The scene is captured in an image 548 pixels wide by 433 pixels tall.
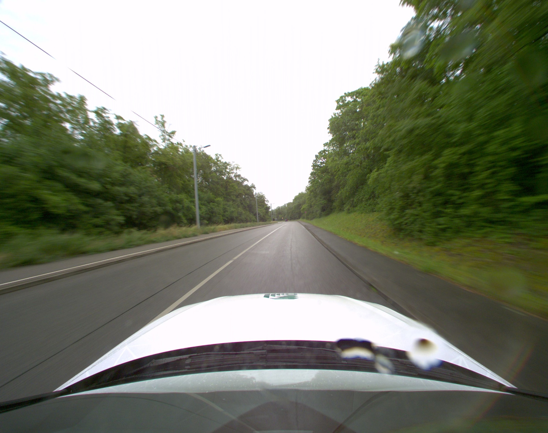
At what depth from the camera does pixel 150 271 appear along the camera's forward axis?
5.81 metres

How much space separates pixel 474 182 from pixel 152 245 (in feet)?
47.6

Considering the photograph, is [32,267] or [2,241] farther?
[2,241]

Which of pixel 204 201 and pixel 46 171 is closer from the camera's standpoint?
pixel 46 171

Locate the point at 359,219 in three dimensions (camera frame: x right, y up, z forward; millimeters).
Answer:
(7772, -354, 19410)

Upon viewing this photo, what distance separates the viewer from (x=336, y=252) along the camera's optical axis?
7.76m

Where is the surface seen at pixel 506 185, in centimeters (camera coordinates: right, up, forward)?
(669, 87, 599)

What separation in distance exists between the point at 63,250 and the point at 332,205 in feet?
140

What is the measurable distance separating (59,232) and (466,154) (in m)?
16.3

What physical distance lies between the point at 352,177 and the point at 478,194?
17.3 metres

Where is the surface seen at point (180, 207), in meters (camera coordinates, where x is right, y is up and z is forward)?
(-10.40, 0.79, 21.88)

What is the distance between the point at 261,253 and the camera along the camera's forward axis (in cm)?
862

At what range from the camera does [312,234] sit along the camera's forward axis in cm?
1651

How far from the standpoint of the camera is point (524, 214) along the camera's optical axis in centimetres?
598

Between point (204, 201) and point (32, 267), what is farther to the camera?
point (204, 201)

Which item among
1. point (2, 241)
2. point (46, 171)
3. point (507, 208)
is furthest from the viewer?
point (46, 171)

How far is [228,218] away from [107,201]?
2678 cm

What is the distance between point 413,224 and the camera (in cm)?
878

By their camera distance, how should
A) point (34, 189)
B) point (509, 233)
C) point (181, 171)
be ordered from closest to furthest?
1. point (509, 233)
2. point (34, 189)
3. point (181, 171)

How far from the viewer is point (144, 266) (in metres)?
6.52

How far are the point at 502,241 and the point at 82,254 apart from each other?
14.7 meters

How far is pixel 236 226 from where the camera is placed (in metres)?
32.5

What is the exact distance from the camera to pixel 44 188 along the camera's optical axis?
8.98 meters
